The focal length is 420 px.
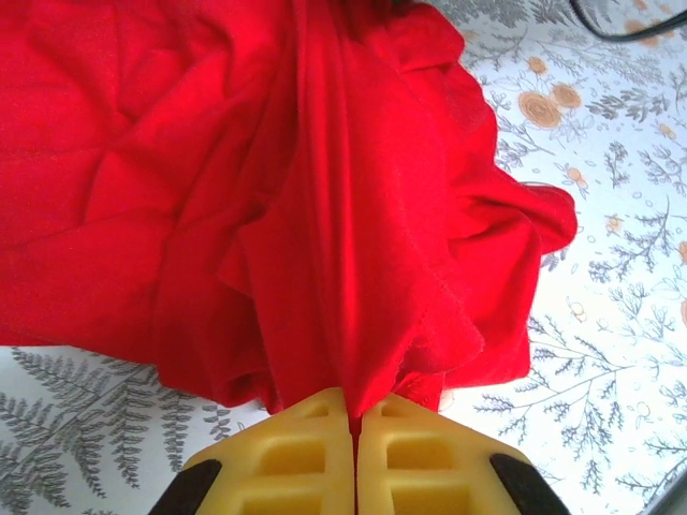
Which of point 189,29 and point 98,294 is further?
point 189,29

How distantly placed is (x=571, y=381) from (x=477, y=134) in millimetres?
157

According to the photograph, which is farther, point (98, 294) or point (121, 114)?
point (121, 114)

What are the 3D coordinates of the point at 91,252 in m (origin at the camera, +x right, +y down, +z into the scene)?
(-0.115, -0.002, 0.187)

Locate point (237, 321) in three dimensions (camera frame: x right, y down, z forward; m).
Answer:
(-0.048, 0.028, 0.185)

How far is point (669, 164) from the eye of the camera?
1.187ft

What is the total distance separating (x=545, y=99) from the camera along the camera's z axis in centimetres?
35.7

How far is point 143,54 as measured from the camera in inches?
9.28

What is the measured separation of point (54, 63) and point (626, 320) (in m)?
0.39

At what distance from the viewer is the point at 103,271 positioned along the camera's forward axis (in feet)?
0.61

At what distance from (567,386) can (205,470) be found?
9.59 inches

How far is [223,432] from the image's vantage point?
19.2cm

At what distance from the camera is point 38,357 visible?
18.6 cm

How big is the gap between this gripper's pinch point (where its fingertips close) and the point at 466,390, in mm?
155

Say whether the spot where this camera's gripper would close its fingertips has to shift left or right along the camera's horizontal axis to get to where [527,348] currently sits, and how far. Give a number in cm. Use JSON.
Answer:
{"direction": "right", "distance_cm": 9.5}

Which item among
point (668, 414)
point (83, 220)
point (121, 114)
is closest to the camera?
point (83, 220)

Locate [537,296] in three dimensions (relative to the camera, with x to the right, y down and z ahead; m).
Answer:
(0.122, 0.025, 0.268)

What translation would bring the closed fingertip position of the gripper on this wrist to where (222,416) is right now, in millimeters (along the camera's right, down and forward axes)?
(-60, 40, 101)

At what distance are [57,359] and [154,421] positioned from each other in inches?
2.05

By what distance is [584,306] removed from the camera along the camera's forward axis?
27.4 centimetres

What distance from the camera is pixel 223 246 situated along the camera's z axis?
190mm

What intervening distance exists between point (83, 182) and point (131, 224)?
1.45 inches

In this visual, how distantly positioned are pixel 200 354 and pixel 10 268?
88 millimetres

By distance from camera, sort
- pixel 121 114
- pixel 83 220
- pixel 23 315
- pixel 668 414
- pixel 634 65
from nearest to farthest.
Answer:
pixel 23 315 → pixel 83 220 → pixel 121 114 → pixel 668 414 → pixel 634 65

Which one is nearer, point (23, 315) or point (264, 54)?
point (23, 315)

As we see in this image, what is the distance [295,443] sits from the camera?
7.2cm

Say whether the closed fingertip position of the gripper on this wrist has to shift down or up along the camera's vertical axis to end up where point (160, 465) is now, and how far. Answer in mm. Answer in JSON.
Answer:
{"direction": "down", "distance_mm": 56}
